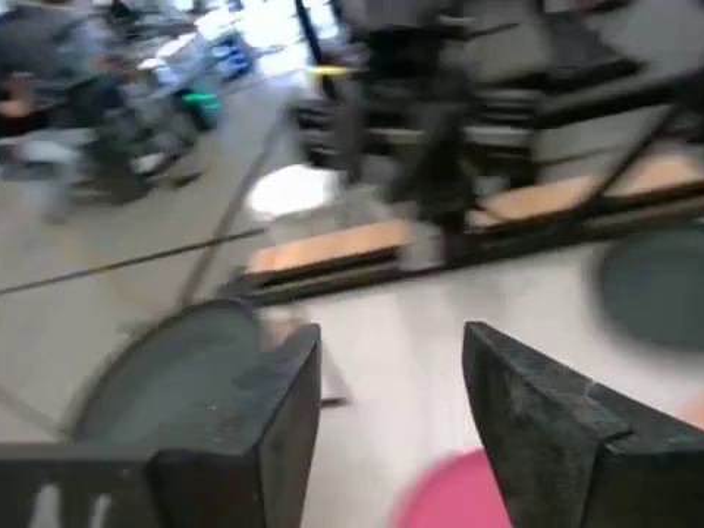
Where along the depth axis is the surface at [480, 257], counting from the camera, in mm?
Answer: 673 millimetres.
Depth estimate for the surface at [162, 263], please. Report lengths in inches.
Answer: 110.0 inches.
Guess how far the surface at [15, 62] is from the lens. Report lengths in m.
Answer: 3.425 metres.
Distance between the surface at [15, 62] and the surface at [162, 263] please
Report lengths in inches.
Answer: 81.7 inches.
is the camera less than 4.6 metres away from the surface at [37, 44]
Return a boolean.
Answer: True
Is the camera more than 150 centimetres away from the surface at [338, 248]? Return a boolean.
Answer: False
